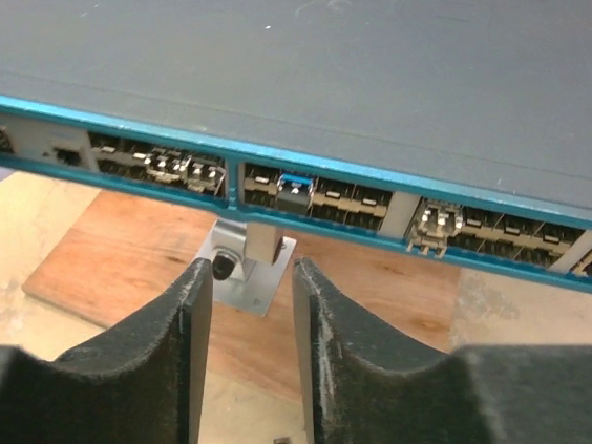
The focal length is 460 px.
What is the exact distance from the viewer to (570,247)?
0.177m

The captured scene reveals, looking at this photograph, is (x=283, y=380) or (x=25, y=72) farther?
(x=283, y=380)

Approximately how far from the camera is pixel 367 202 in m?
0.179

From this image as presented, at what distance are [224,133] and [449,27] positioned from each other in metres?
0.142

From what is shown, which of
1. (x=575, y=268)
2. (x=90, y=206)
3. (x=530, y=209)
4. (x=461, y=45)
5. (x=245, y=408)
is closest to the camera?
(x=530, y=209)

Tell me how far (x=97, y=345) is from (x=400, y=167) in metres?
0.122

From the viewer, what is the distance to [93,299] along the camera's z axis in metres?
0.471

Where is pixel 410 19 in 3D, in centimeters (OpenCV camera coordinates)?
(5.9, -10.5, 24.0)

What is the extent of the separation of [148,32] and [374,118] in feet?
0.378

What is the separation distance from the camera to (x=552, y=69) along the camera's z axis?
22.1 cm

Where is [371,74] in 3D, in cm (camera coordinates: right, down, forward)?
(3.3, -6.6, 20.5)

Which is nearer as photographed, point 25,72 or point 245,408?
point 25,72

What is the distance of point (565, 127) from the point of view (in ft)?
0.633

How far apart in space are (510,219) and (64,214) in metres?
0.538

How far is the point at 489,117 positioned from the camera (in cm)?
19.2

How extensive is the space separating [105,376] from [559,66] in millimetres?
243

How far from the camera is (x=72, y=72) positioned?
18.5 centimetres

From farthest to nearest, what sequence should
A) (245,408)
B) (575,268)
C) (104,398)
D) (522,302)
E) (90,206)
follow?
(90,206) → (522,302) → (245,408) → (575,268) → (104,398)

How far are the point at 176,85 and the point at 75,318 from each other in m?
0.377

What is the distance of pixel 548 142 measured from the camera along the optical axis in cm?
18.6

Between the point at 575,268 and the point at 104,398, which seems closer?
the point at 104,398

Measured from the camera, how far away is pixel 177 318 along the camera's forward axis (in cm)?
10.1

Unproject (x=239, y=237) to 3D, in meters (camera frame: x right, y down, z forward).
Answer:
(-0.054, 0.015, 0.431)
